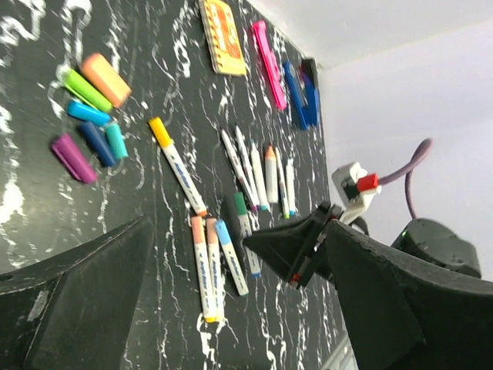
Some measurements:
In reality, the purple pen cap at pixel x=64, y=146 is 0.6 in wide.
Between the orange notepad at pixel x=228, y=62 and the purple pen cap at pixel x=64, y=146, the distance is 11.1 in.
Between the purple pen cap at pixel x=64, y=146 and the orange notepad at pixel x=228, y=62, the one closer to the camera is the purple pen cap.
